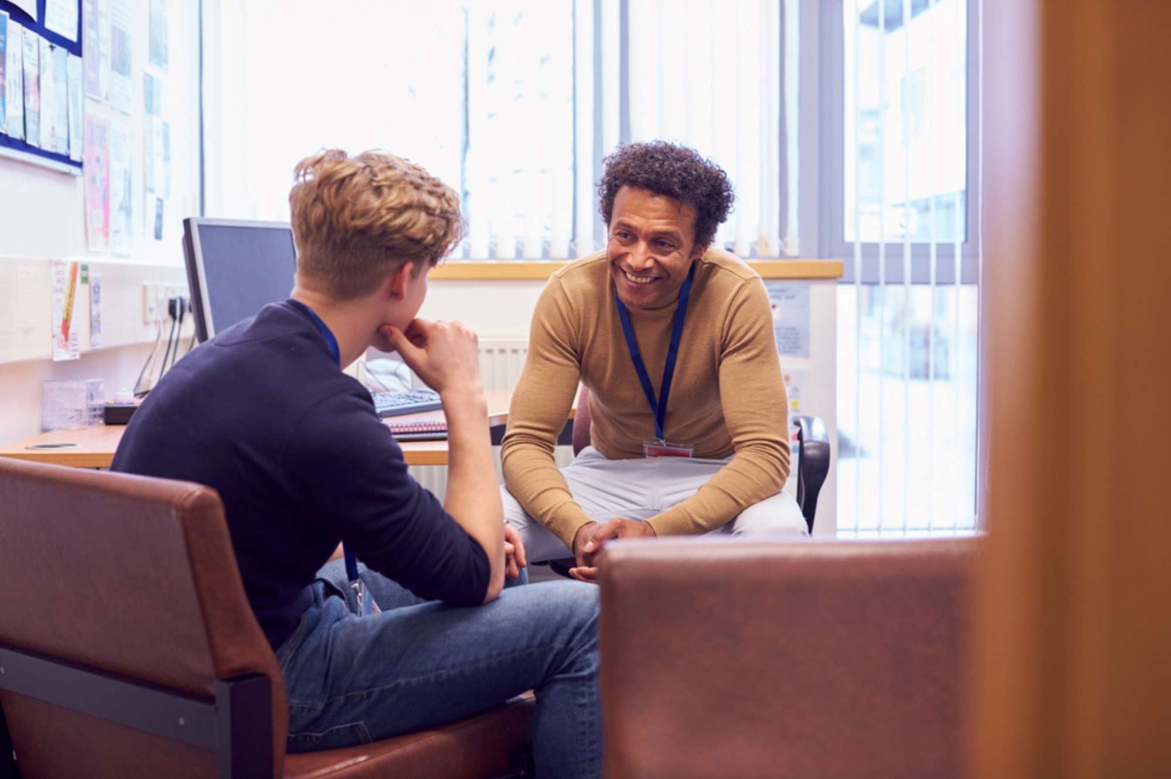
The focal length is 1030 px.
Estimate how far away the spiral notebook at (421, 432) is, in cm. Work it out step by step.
Edges: (390, 432), (447, 430)
Actual size ≈ 11.3 cm
Size in the image = sqrt((447 - 390)^2 + (432 - 430)^2) = 57 px
Distance = focal length * actual size / size in the image = 1030 * 11.3 / 57 = 204.2 cm
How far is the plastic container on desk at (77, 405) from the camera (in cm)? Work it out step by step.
Edges: (41, 403), (105, 403)
Actual size ≈ 13.8 cm
Size in the image = 105 - 41 = 64 px
Distance = focal length * actual size / size in the image = 1030 * 13.8 / 64 = 222.1 cm
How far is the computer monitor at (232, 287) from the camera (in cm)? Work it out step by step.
Edges: (202, 217), (202, 341)
Actual size ≈ 27.4 cm
Size in the image = 341 - 217 = 124 px
Distance = focal length * actual size / size in the image = 1030 * 27.4 / 124 = 227.6 cm
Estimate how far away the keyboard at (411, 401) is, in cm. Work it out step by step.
Edges: (374, 405), (440, 398)
Actual size ≈ 15.5 cm
Size in the image = sqrt((440 - 374)^2 + (405 - 398)^2) = 66 px
Distance = focal length * actual size / size in the image = 1030 * 15.5 / 66 = 241.9 cm
